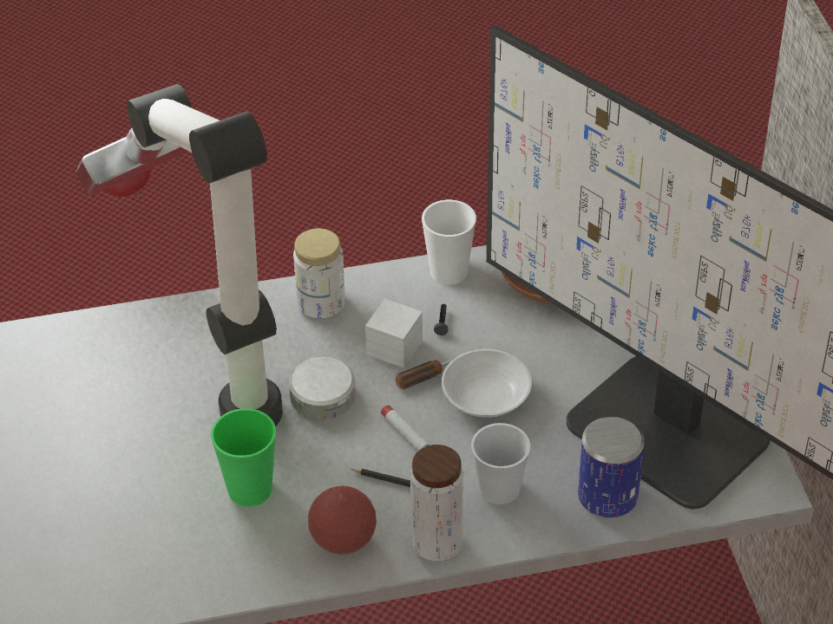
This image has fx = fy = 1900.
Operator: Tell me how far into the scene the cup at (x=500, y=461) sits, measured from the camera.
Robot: Depth: 2.35 metres.
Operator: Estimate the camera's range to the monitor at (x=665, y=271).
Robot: Roughly 2.23 metres from the viewpoint.
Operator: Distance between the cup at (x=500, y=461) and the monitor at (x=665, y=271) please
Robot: Around 0.32 metres.
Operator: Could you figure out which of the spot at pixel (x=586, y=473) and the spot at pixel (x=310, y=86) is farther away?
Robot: I think the spot at pixel (x=310, y=86).
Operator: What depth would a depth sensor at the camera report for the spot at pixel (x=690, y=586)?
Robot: Looks like 3.09 metres.
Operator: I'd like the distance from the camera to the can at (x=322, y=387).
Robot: I'd say 2.43 metres.
